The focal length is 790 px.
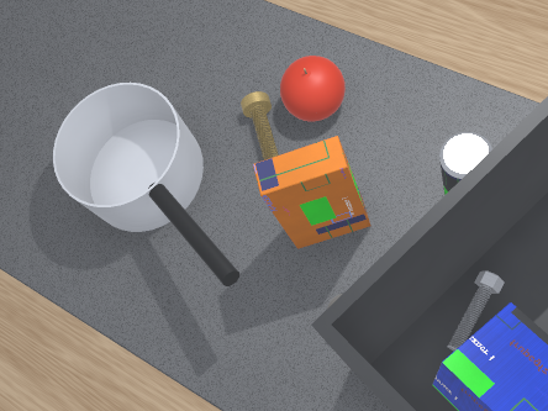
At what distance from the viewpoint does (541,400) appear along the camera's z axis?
0.764 meters

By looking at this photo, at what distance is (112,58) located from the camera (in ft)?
3.776

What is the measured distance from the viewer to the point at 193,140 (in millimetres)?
1026

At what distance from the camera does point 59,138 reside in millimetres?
1009

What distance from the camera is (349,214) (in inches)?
35.85
